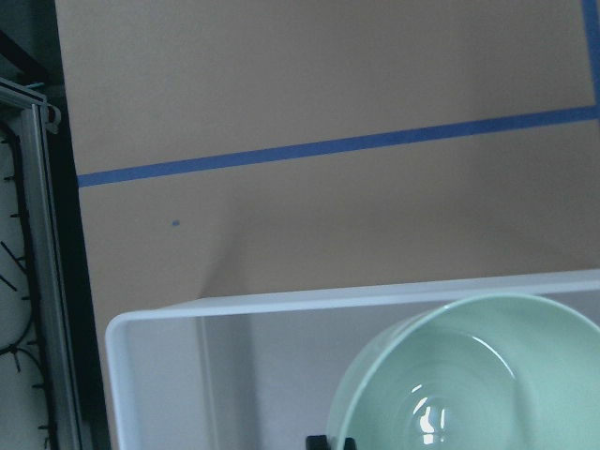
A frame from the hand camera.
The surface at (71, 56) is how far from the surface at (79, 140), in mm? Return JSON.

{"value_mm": 68}

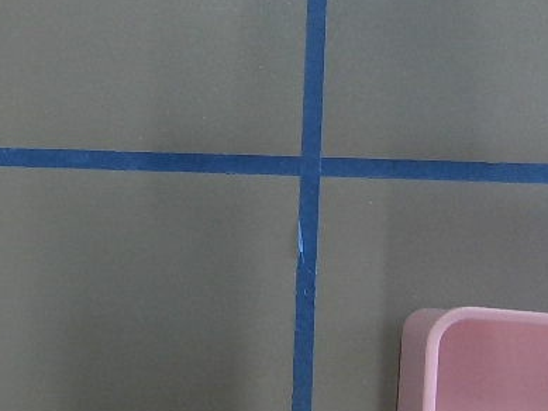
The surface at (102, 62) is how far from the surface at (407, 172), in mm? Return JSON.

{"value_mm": 170}

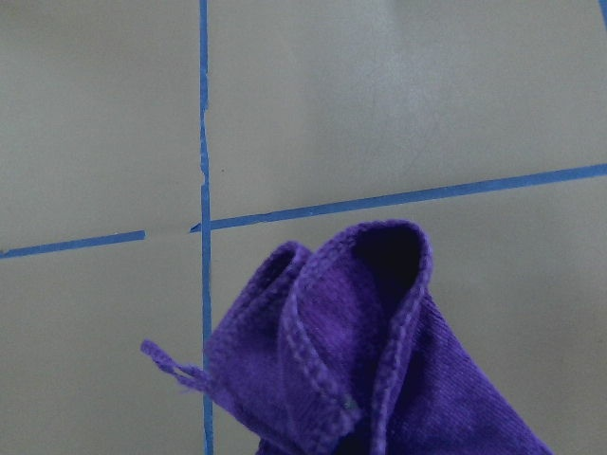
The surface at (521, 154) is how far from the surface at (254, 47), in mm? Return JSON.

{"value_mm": 297}

